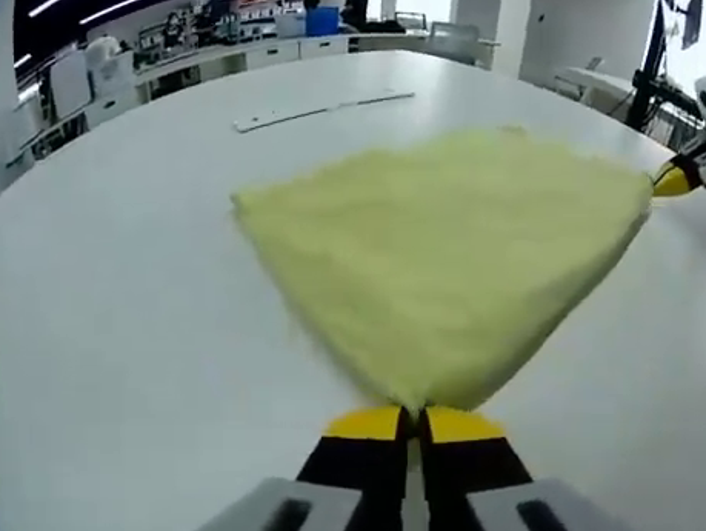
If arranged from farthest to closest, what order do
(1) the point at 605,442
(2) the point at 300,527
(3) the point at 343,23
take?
(3) the point at 343,23, (1) the point at 605,442, (2) the point at 300,527

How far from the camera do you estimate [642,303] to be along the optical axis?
14.9cm

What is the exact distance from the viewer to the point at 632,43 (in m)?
2.230

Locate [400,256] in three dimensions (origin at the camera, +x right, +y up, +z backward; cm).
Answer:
(2.7, 0.5, -18.3)

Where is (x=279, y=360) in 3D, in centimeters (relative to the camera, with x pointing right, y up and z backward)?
(-3.7, -4.6, -15.2)

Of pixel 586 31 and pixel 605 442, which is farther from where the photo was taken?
pixel 586 31

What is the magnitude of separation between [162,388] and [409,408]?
0.126m

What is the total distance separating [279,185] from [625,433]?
0.291 meters

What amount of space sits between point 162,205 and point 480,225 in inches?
11.04

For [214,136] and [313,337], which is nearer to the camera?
[313,337]

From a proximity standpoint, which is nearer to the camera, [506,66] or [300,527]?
[300,527]

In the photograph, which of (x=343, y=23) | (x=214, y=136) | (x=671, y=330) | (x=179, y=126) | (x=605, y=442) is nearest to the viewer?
(x=605, y=442)

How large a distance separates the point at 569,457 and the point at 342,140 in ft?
1.127

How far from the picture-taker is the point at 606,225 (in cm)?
20.5

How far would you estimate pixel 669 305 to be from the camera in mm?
144

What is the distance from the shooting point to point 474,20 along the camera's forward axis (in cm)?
317.9

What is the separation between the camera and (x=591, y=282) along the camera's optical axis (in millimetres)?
166

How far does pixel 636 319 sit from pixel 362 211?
195 millimetres

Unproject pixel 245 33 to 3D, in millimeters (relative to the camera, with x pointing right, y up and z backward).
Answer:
(-1949, 3734, -4116)

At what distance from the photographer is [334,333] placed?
15.7 cm

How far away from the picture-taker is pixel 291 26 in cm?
220.5

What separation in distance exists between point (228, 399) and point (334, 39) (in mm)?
2603

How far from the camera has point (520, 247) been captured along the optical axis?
189mm
